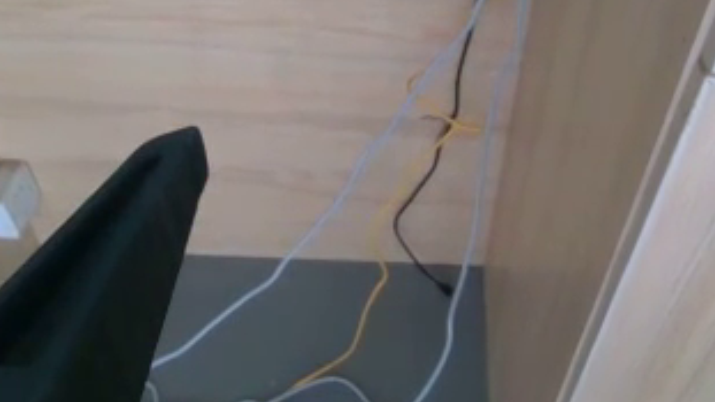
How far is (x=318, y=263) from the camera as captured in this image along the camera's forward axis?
1.31 metres

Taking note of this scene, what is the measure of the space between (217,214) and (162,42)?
1.099 feet

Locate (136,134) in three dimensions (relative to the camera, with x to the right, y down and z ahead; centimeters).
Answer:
(-31.4, -9.5, 116.0)

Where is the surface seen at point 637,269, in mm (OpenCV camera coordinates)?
(174, 44, 457)

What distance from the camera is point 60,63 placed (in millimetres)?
1078

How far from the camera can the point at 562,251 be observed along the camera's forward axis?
0.68 m

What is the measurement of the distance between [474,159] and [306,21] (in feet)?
1.04

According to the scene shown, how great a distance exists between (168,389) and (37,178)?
38.5 centimetres

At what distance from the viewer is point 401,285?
4.179ft

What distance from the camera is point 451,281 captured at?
50.11 inches

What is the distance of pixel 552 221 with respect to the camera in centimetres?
72.4

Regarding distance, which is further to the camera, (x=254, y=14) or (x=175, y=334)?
(x=175, y=334)

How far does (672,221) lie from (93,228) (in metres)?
0.38

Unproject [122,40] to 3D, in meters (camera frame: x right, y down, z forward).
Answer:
(-0.298, -0.207, 1.035)

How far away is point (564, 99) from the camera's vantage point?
704mm

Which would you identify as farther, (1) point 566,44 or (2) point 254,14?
(2) point 254,14

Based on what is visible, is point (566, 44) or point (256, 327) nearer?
point (566, 44)

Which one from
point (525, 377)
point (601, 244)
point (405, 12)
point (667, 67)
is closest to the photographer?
point (667, 67)

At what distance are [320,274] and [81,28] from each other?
528mm

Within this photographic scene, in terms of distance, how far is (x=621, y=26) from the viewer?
52.8cm

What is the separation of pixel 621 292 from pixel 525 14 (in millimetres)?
525

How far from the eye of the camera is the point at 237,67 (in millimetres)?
1046

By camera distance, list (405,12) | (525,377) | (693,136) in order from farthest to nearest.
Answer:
(405,12), (525,377), (693,136)
